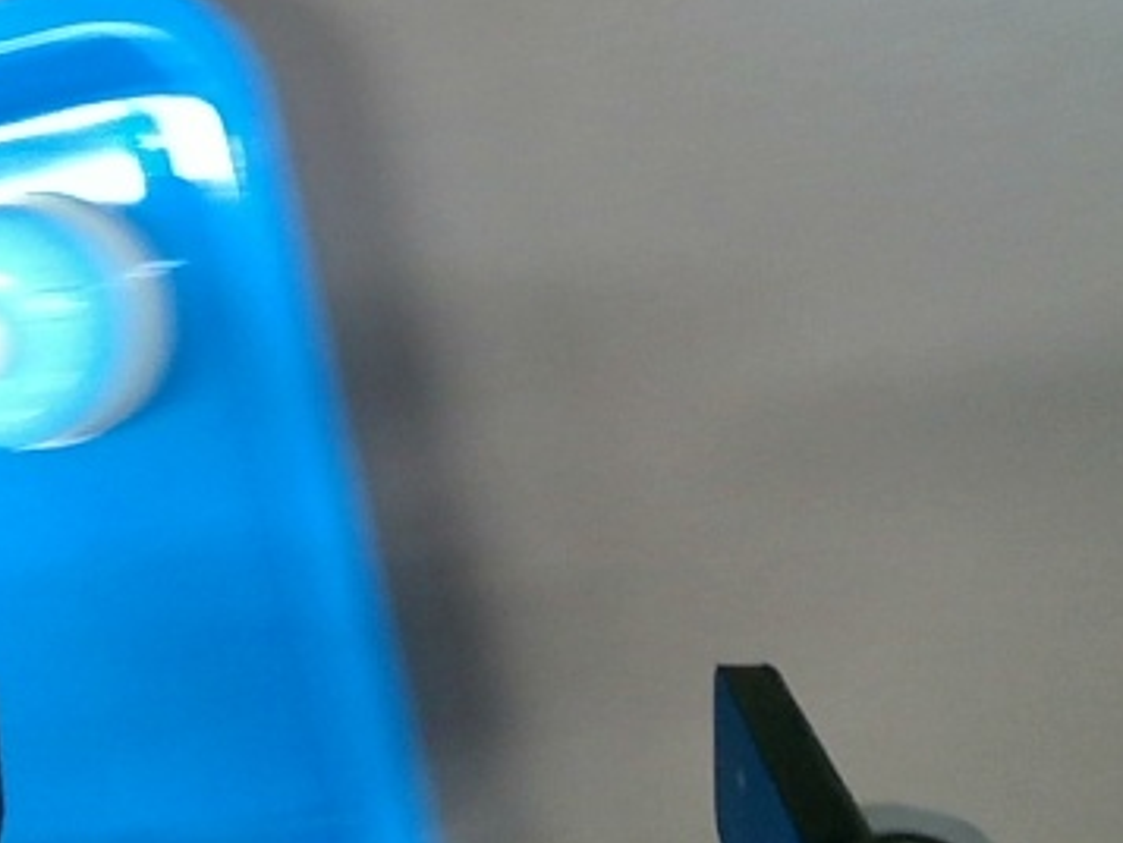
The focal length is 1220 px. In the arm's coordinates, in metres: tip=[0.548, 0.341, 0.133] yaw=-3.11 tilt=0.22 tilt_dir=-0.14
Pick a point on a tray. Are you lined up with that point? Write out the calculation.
Tray: pixel (23, 319)
Spot straight below the gripper: (504, 454)
Offset right in the image ≈ -0.102 m
Offset up in the image ≈ 0.035 m
Image right, in the arm's axes = (cos(yaw), sin(yaw)) = (cos(-3.11), sin(-3.11)) = (-1.000, -0.032)
Image up, in the arm's axes = (-sin(yaw), cos(yaw)) = (0.032, -1.000)
Move = offset right × image right + offset up × image up = -0.102 × (-1.000, -0.032) + 0.035 × (0.032, -1.000) = (0.103, -0.032) m
New position = tip + move = (0.548, 0.341) + (0.103, -0.032) = (0.651, 0.309) m
Distance to move = √(0.103² + (-0.032)²) = 0.108 m
Lined up (within 0.02 m)? 0.108 ≥ 0.02, so no
